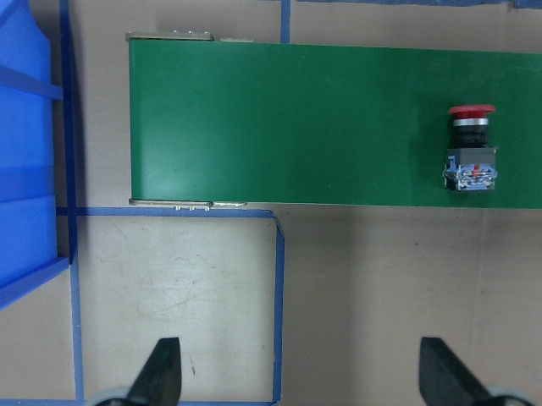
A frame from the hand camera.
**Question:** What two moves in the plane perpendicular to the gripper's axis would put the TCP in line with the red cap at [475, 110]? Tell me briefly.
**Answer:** It's 176 millimeters to the right and 122 millimeters up.

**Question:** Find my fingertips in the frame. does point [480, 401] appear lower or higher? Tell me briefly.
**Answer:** In the frame, point [480, 401] appears lower than the fingertips.

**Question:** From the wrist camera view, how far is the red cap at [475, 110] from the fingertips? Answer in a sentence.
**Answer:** From the end effector fingertips to the red cap at [475, 110] it is 312 millimeters.

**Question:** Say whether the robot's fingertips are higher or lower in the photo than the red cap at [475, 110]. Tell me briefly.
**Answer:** In the photo, the robot's fingertips appear lower than the red cap at [475, 110].

